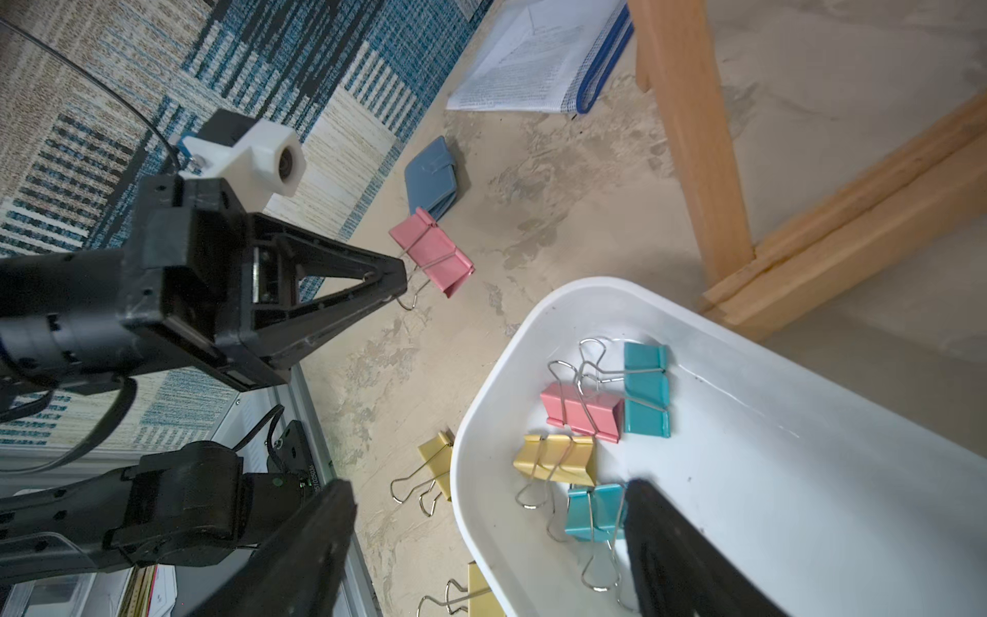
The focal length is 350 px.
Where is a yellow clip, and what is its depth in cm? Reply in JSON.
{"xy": [577, 470], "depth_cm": 21.5}
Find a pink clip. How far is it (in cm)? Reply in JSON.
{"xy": [604, 405], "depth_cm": 21.8}
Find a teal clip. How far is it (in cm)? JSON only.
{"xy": [587, 525], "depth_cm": 20.6}
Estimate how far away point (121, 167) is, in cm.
42.6
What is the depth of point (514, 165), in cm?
37.3
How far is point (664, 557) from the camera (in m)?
0.08
